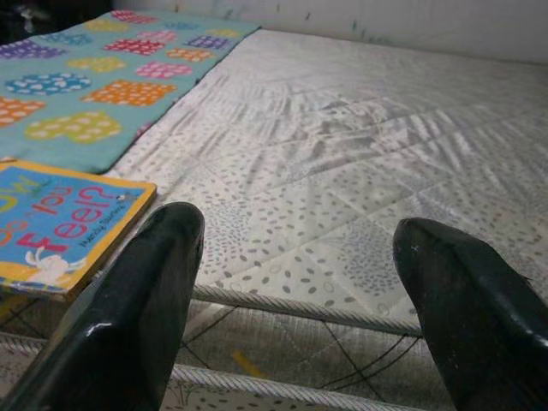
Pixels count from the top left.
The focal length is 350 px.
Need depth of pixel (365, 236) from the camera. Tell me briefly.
Depth: 14.0 inches.
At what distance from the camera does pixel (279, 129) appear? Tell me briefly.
Approximately 22.1 inches.
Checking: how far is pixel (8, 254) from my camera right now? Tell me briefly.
10.9 inches.
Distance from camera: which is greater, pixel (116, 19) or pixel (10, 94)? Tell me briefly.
I think pixel (116, 19).
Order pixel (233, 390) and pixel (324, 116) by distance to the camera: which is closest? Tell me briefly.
Pixel (233, 390).
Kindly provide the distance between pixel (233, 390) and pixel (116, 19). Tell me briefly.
That's roughly 48.0 inches.
